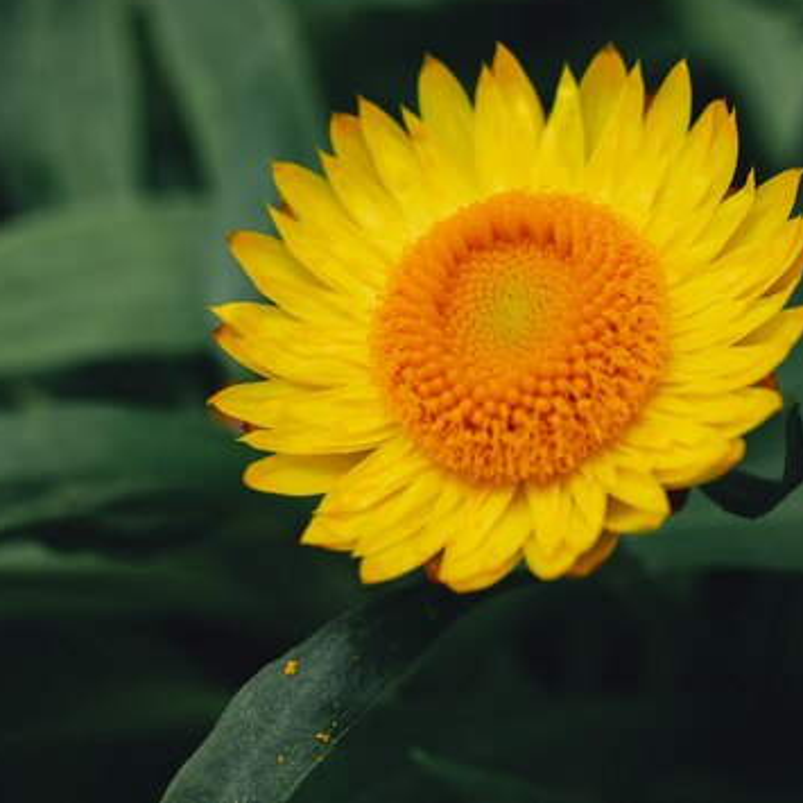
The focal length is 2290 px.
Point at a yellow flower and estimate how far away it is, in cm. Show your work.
Pixel: (512, 320)
Edges: (245, 478), (797, 179)
Apparent size = √((797 − 245)² + (478 − 179)²) = 628 px
Real size ≈ 4.9 cm
Distance = focal length × real size / apparent size = 2290 × 4.9 / 628 = 17.9 cm
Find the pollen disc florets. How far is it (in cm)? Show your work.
Pixel: (521, 335)
Edges: (408, 435), (639, 236)
Apparent size = √((639 − 408)² + (435 − 236)²) = 305 px
Real size ≈ 2.4 cm
Distance = focal length × real size / apparent size = 2290 × 2.4 / 305 = 18.0 cm
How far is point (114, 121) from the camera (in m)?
0.270
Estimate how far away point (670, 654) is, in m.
0.226
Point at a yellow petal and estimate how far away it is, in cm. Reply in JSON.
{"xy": [299, 473], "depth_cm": 17.6}
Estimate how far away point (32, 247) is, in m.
0.251
